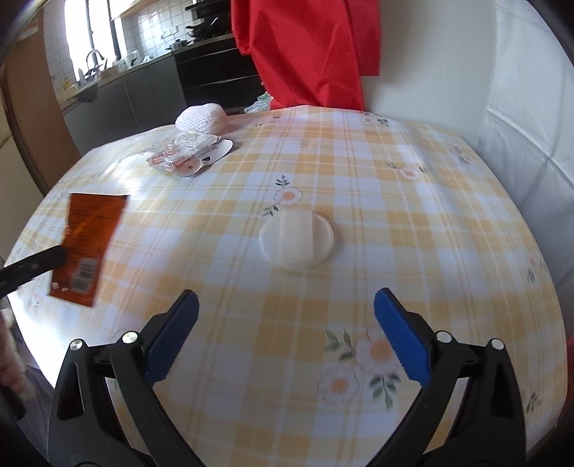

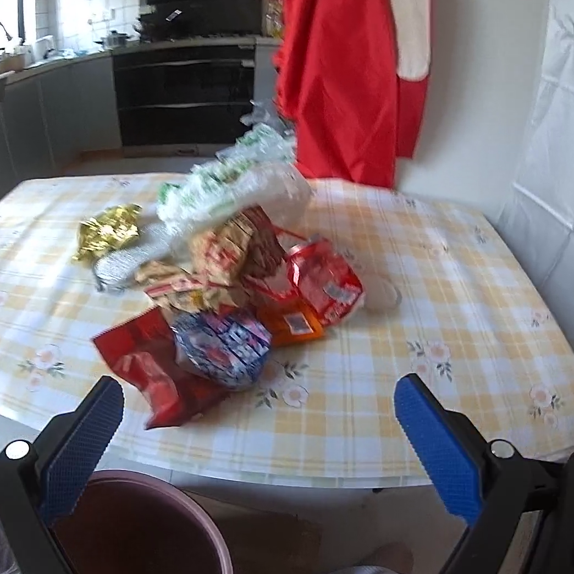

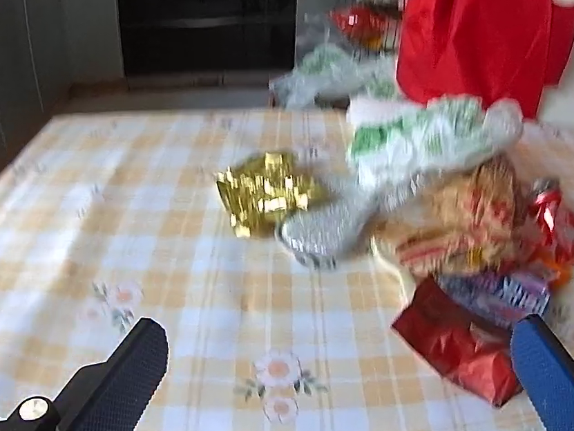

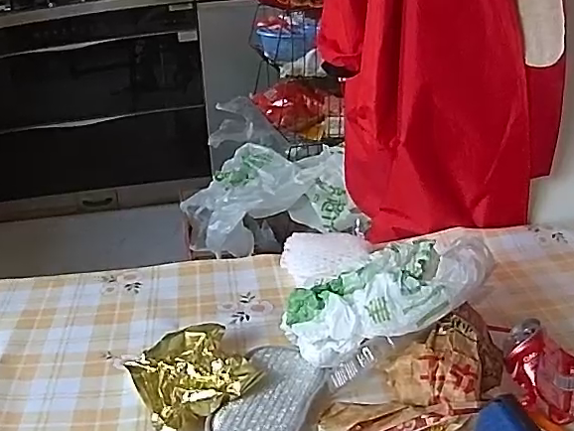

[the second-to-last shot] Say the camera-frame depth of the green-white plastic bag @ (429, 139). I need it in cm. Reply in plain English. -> Approximately 42.8 cm.
